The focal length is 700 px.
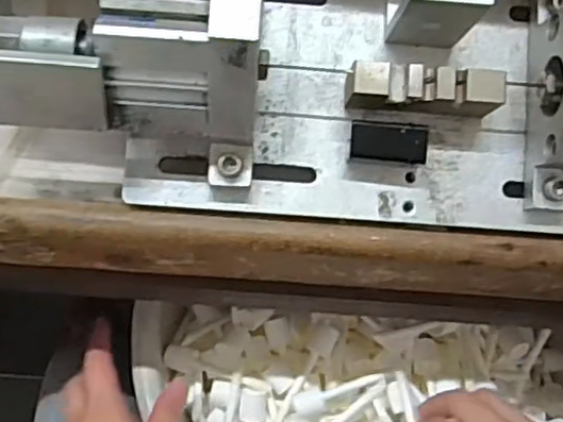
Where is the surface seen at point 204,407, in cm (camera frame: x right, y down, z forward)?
(-5.5, 14.0, 50.6)

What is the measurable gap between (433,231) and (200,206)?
0.381 ft

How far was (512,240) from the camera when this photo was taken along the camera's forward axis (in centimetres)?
35.5

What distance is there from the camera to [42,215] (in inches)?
13.54

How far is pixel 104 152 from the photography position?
0.38 metres

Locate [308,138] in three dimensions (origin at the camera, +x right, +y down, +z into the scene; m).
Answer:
(0.013, -0.036, 0.348)

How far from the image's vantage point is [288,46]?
1.148 feet

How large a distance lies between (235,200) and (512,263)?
143 millimetres

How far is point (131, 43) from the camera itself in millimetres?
286

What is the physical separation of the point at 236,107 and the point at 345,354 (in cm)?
27.0

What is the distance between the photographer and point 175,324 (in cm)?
54.5

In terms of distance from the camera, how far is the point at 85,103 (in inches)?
11.60

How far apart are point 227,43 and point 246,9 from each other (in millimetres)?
16

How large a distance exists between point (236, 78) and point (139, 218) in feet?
0.31

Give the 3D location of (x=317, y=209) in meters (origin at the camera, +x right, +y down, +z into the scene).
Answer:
(0.018, -0.001, 0.347)

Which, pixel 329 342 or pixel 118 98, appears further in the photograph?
pixel 329 342

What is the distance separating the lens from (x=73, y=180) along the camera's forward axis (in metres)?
0.36

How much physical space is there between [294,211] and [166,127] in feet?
0.25

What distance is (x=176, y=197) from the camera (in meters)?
0.34
